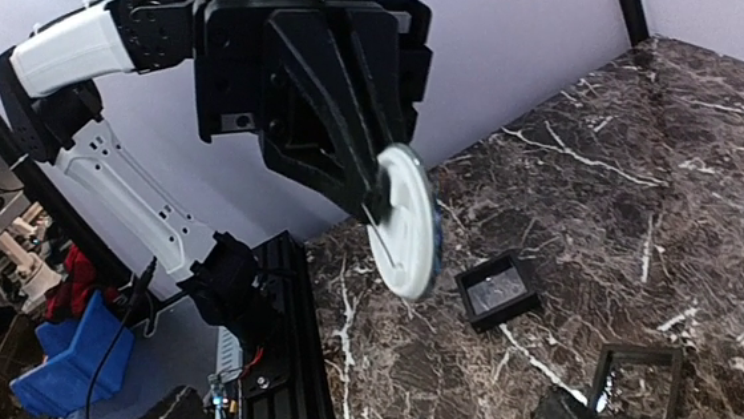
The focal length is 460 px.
<question>How much should the claw move across and up or down to aim at the thin white disc located at [404, 256]? Give it in cm. Digits only. Use signs: + is right and down.</question>
<answer>0.8, -2.1</answer>
<question>how far ahead of the gripper tips is the thin white disc located at [404, 256] along its axis
Give it in cm. Digits only.</question>
<answer>3.4</answer>
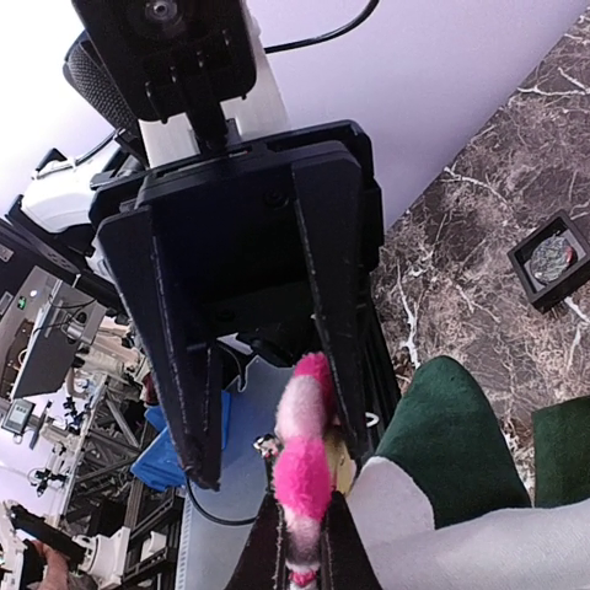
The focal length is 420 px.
<question>how far ahead of the gripper tips is the round metal disc located at [553, 255] along its axis
Give it in cm. Digits only.</question>
<answer>23.6</answer>
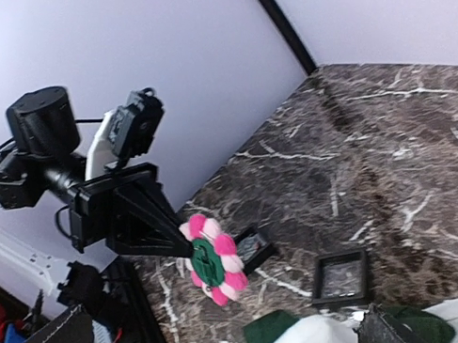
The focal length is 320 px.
<question>how far ahead of the gripper tips is the pink petal located at [236, 280] along its axis
Give it in cm. Digits only.</question>
<answer>10.1</answer>
